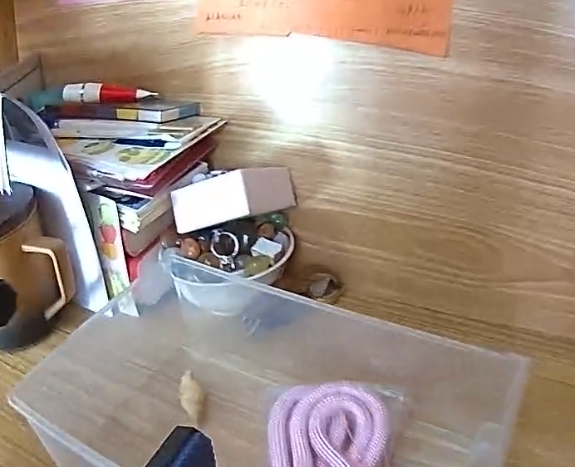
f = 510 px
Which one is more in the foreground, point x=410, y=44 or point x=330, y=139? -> Point x=410, y=44.
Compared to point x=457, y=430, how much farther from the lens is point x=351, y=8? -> 0.045 m.
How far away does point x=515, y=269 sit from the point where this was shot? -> 0.370 m.
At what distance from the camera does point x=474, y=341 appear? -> 0.383 m.
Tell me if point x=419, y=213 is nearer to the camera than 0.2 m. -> Nope.
